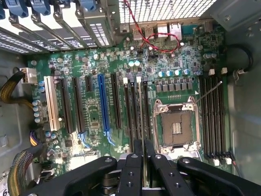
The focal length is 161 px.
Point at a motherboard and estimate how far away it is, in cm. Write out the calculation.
Pixel: (94, 73)
Endpoints: (34, 106), (227, 97)
Apparent size = sqrt((227 - 34)**2 + (106 - 97)**2) = 193 px
Physical size ~ 32.1 cm
Distance = focal length * physical size / apparent size = 161 * 32.1 / 193 = 26.8 cm
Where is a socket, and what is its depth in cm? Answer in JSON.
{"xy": [177, 126], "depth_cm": 27.1}
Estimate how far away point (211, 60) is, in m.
0.267
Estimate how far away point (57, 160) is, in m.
0.271
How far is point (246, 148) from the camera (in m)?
0.241
